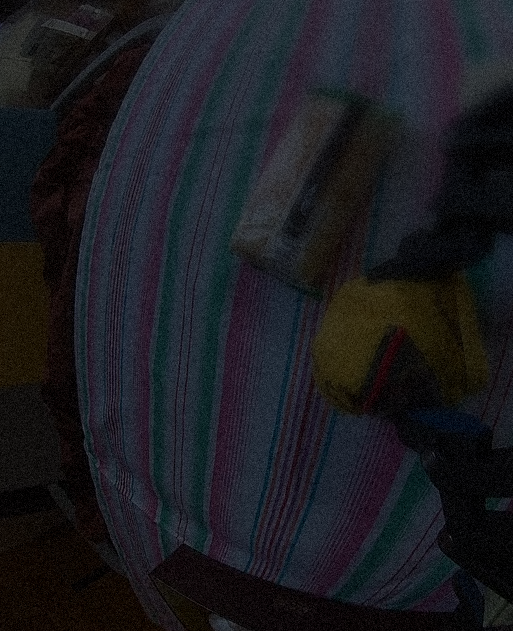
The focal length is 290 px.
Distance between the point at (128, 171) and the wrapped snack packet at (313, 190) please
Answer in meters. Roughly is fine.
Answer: I'd say 0.19m.
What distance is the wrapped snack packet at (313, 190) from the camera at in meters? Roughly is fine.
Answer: The camera is 0.12m from the wrapped snack packet at (313, 190).
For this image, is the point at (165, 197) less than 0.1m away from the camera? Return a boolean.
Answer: False
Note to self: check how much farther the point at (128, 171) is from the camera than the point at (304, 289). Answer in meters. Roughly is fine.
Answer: Around 0.09m deeper.
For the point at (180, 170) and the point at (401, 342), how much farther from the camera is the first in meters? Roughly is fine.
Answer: By about 0.10m.
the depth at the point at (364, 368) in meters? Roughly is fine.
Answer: Close to 0.08m.
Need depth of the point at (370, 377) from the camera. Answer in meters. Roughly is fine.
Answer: Roughly 0.08m from the viewpoint.
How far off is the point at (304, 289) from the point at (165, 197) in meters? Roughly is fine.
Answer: That's roughly 0.13m.
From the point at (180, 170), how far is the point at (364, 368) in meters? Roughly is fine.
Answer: Somewhere around 0.18m.
